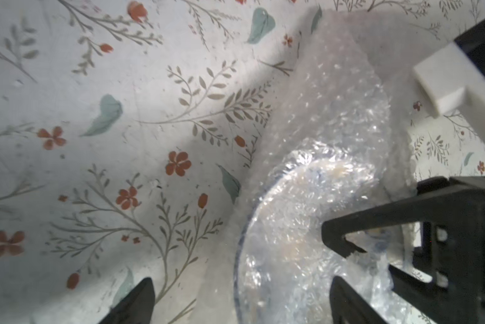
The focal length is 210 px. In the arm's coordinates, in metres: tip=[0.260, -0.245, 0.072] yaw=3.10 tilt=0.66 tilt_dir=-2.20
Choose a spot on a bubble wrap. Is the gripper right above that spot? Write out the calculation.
Bubble wrap: pixel (330, 168)
Where the gripper would land: (207, 250)
Offset right in the image ≈ 0.059 m
Offset up in the image ≈ 0.051 m
Image right, in the arm's axes = (cos(yaw), sin(yaw)) = (cos(3.10), sin(3.10)) = (-0.999, 0.042)
Image up, in the arm's axes = (-sin(yaw), cos(yaw)) = (-0.042, -0.999)
Move = offset right × image right + offset up × image up = 0.059 × (-0.999, 0.042) + 0.051 × (-0.042, -0.999) = (-0.061, -0.048) m
Target = tip + move = (0.260, -0.245) + (-0.061, -0.048) = (0.199, -0.293) m
Distance to move = √((-0.061)² + (-0.048)²) = 0.078 m
Lined up (within 0.02 m)? 0.078 ≥ 0.02, so no
